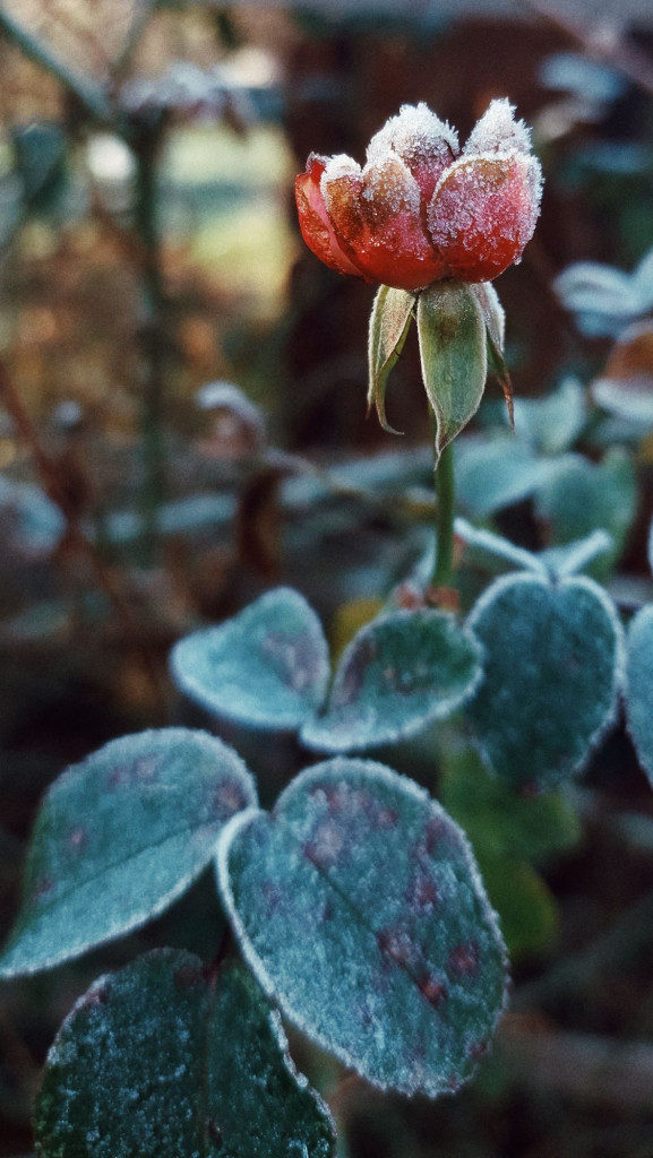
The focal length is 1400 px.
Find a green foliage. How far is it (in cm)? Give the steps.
Pixel: (369, 923)
Edges: (290, 784), (460, 1082)
Size in the image = sqrt((460 - 290)^2 + (1082 - 784)^2) = 343 px
Actual size ≈ 5.0 cm
Depth = focal length * actual size / size in the image = 1400 * 5.0 / 343 = 20.4 cm
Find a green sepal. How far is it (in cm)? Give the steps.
Pixel: (453, 354)
Edges: (436, 461), (448, 281)
Size in the image = sqrt((448 - 436)^2 + (461 - 281)^2) = 180 px
Actual size ≈ 2.6 cm
Depth = focal length * actual size / size in the image = 1400 * 2.6 / 180 = 20.2 cm
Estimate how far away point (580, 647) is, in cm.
22.8
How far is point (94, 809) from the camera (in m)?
0.227
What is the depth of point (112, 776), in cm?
23.0
